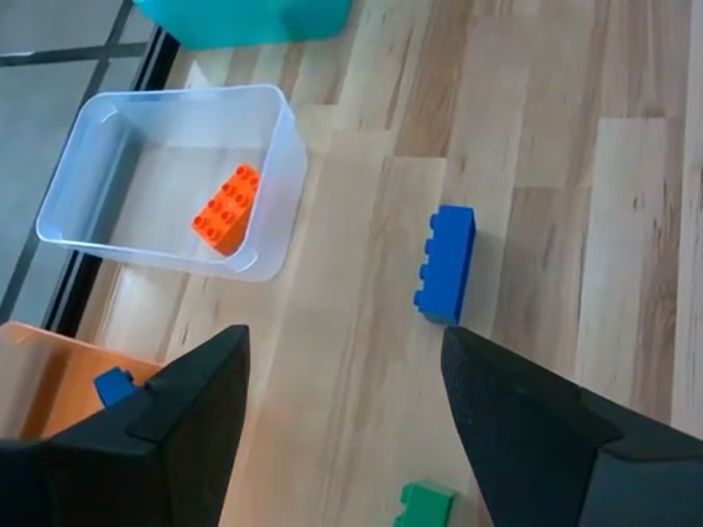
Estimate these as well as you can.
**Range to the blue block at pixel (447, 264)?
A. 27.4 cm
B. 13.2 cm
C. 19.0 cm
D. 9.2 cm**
A

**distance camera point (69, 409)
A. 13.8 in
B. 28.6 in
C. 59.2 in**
A

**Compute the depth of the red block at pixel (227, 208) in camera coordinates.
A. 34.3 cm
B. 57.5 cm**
A

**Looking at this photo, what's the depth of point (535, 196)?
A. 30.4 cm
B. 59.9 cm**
A

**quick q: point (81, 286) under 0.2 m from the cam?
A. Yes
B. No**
B

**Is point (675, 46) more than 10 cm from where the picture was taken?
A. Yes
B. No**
A

